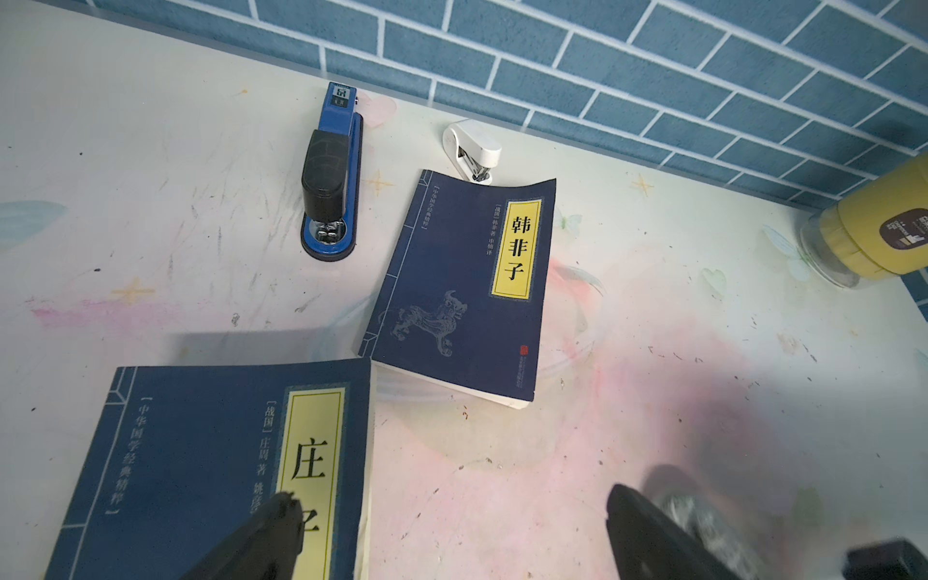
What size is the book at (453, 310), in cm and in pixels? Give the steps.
True size ≈ 18.0 cm
Opposite edges: (445, 385), (467, 182)
Size in the image = √((467 − 445)² + (385 − 182)²) = 204 px
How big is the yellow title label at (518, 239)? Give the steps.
True size ≈ 8.8 cm
Opposite edges: (509, 297), (525, 201)
Size in the image = √((525 − 509)² + (297 − 201)²) = 97 px
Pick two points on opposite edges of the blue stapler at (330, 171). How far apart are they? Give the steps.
True size ≈ 14.6 cm
Opposite edges: (325, 260), (336, 83)
Size in the image = √((336 − 325)² + (260 − 83)²) = 177 px
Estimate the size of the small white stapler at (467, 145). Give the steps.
True size ≈ 6.0 cm
Opposite edges: (448, 125), (489, 169)
Size in the image = √((489 − 448)² + (169 − 125)²) = 60 px
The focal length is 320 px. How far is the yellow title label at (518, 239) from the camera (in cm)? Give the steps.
Depth = focal length × true size / size in the image = 320 × 8.8 / 97 = 29.0 cm
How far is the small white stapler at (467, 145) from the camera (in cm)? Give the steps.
Depth = focal length × true size / size in the image = 320 × 6.0 / 60 = 32.0 cm
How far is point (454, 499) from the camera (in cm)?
21.7
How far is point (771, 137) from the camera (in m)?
0.423
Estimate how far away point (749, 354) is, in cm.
34.1
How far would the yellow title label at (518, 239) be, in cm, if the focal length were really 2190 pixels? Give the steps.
Depth = focal length × true size / size in the image = 2190 × 8.8 / 97 = 198.7 cm
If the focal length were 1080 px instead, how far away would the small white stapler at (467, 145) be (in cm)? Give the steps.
Depth = focal length × true size / size in the image = 1080 × 6.0 / 60 = 108.0 cm
